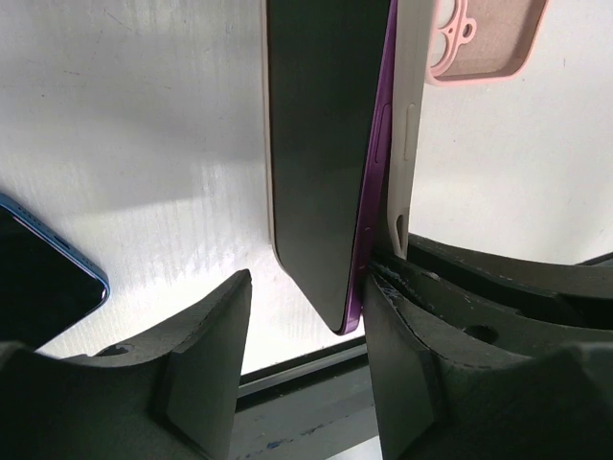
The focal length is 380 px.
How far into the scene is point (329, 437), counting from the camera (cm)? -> 33.8 centimetres
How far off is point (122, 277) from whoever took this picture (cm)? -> 17.6 centimetres
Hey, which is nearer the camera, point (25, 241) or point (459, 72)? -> point (25, 241)
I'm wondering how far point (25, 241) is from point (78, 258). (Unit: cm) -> 2.0 centimetres
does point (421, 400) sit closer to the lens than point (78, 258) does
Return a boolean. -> true
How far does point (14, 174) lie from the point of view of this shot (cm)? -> 13.6 centimetres
